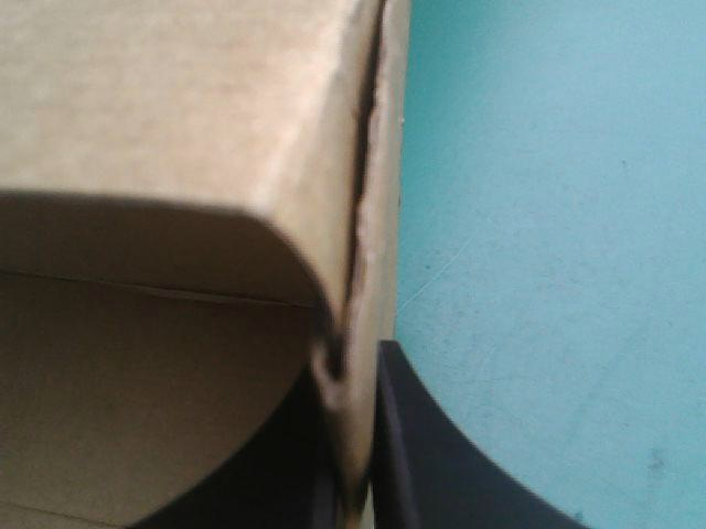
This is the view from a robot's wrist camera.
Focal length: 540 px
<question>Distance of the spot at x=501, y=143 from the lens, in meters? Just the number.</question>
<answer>0.282</answer>
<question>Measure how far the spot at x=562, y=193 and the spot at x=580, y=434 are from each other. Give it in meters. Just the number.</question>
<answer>0.112</answer>
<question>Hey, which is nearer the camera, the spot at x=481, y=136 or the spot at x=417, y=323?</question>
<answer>spot at x=417, y=323</answer>
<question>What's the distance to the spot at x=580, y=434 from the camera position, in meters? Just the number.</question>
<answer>0.212</answer>
